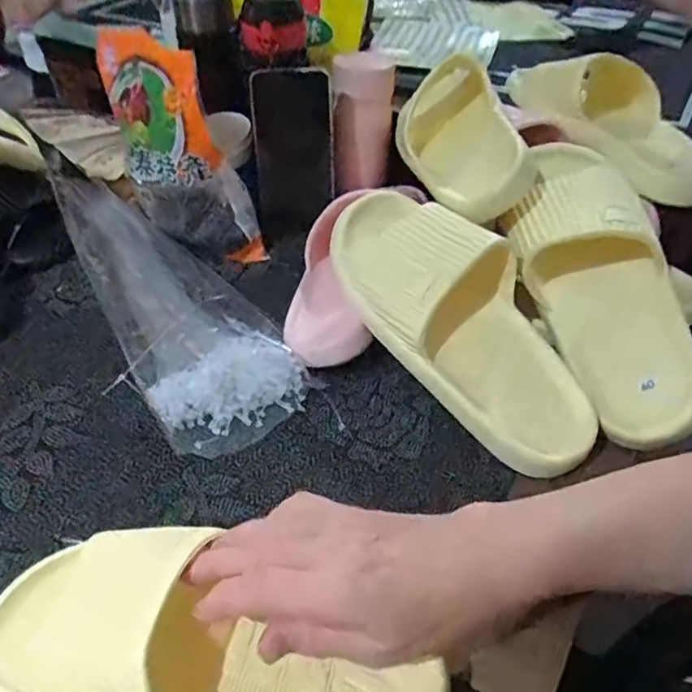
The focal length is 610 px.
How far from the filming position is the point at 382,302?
1.505 feet

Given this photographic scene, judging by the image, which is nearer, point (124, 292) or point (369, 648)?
point (369, 648)

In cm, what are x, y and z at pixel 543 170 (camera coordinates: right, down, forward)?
(17.6, -15.5, 53.8)

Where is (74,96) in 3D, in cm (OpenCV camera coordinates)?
(-43.3, -39.8, 96.4)

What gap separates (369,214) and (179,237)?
0.724 feet

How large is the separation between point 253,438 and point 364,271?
153 millimetres

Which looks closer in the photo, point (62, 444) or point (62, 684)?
point (62, 684)

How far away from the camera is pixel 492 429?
433mm

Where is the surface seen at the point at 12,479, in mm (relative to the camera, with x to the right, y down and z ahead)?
(-239, 96, 434)

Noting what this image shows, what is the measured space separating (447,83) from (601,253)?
0.216 m

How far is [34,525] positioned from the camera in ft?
1.328

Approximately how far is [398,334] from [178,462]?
0.608 ft

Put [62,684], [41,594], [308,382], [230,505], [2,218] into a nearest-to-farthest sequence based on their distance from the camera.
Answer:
[62,684], [41,594], [230,505], [308,382], [2,218]

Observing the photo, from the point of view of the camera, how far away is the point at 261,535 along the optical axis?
1.025 feet

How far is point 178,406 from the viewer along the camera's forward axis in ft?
1.500

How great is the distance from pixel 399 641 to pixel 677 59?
91.6 centimetres

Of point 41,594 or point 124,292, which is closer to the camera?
point 41,594

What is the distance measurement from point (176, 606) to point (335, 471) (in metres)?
0.160

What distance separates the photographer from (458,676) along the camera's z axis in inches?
13.05

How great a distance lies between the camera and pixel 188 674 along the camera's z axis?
0.973 ft

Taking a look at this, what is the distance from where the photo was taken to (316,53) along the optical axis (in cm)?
66.0

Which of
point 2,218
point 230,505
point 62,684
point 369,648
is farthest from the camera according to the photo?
point 2,218

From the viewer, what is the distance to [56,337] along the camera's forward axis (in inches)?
21.16
